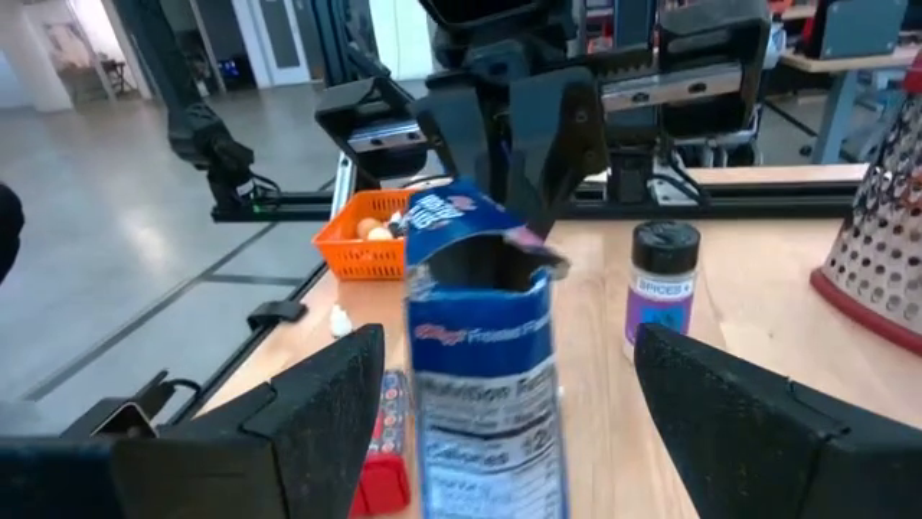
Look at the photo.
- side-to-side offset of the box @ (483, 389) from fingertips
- 6 mm to the left
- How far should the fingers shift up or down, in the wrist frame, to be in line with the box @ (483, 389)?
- 4 mm down
